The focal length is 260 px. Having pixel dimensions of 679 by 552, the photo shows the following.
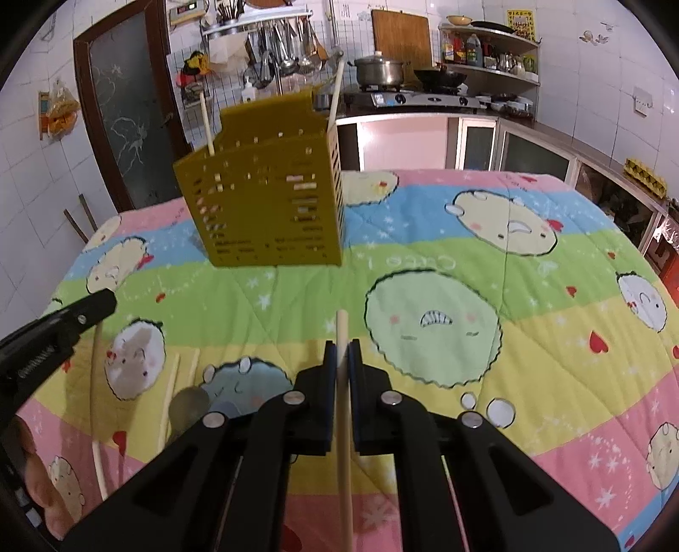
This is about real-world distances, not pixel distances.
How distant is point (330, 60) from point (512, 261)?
4.927ft

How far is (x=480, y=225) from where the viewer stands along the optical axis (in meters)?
0.279

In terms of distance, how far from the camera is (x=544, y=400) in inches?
5.15

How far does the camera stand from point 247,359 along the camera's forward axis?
19.0cm

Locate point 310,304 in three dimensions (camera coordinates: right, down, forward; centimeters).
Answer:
(-2.5, 2.2, 22.3)

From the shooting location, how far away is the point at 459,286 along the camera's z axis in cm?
21.9

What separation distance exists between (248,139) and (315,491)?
32.0 centimetres

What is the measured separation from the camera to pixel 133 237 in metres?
0.361

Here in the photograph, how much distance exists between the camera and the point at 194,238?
1.049 feet

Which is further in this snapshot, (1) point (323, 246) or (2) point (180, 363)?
(1) point (323, 246)

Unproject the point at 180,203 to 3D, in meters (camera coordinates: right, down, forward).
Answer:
(-0.308, -0.145, 0.422)

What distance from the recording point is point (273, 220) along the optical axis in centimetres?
23.3

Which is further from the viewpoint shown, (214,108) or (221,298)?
(214,108)

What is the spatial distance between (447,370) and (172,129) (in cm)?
166.5

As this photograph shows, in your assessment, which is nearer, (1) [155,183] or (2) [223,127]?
(2) [223,127]

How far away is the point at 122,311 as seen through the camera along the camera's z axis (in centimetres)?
23.8

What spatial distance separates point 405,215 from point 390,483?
28.1cm
